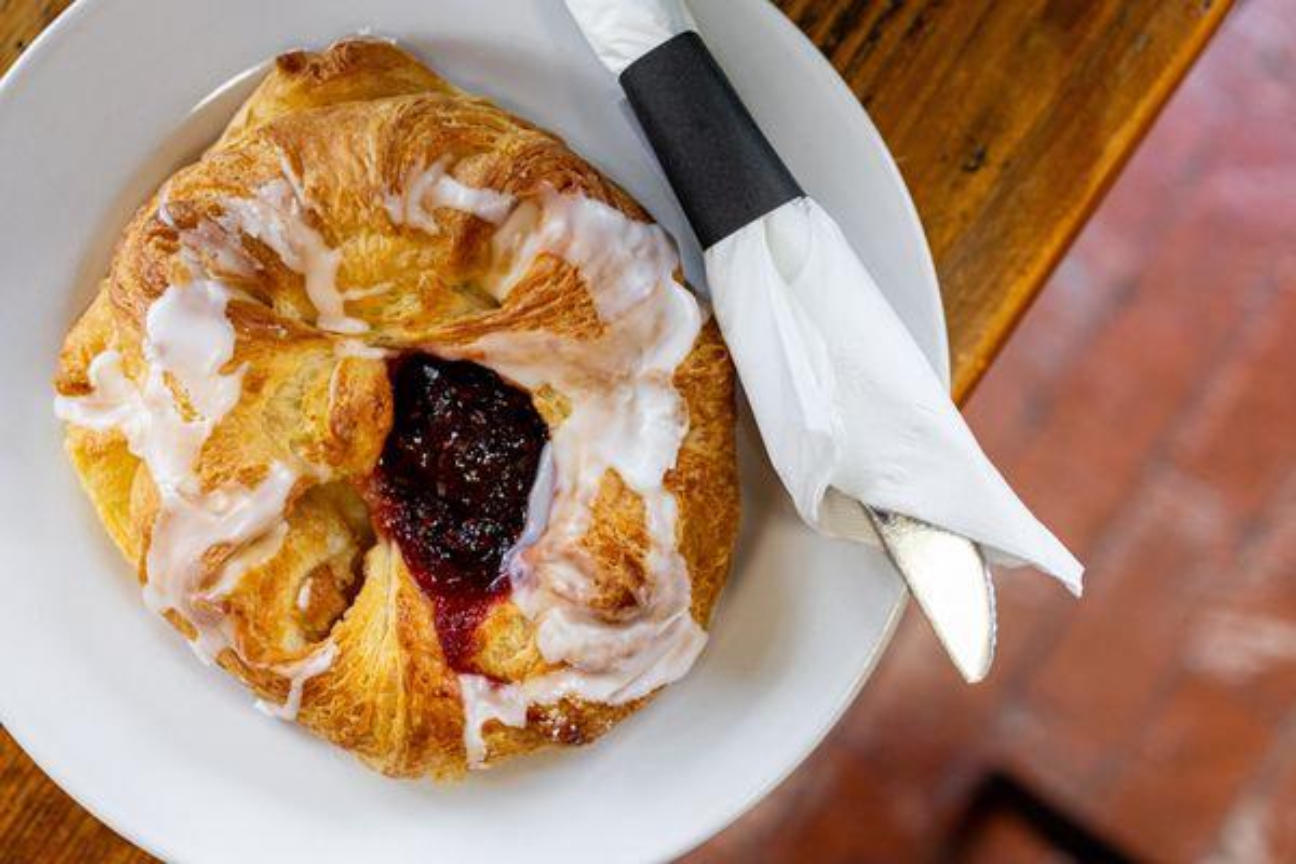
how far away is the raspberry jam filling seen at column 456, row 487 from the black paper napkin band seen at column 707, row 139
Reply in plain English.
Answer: distance from the black paper napkin band seen at column 707, row 139 to the raspberry jam filling seen at column 456, row 487 is roughly 82mm
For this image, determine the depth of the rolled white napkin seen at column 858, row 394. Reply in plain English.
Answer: In camera coordinates, the rolled white napkin seen at column 858, row 394 has a depth of 435mm.
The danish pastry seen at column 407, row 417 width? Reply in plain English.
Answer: The true width of the danish pastry seen at column 407, row 417 is 135mm.
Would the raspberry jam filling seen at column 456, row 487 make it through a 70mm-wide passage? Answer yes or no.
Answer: Yes
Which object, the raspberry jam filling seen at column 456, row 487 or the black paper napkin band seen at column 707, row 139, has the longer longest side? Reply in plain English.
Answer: If the raspberry jam filling seen at column 456, row 487 and the black paper napkin band seen at column 707, row 139 were placed side by side, the bigger would be the raspberry jam filling.
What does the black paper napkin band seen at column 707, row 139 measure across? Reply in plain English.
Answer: Measured across, the black paper napkin band seen at column 707, row 139 comes to 19mm.
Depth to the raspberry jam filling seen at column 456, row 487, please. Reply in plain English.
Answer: The camera sees the raspberry jam filling seen at column 456, row 487 at a depth of 445mm.
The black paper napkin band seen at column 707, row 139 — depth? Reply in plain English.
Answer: Seen from the camera, the black paper napkin band seen at column 707, row 139 lies at a depth of 435mm.
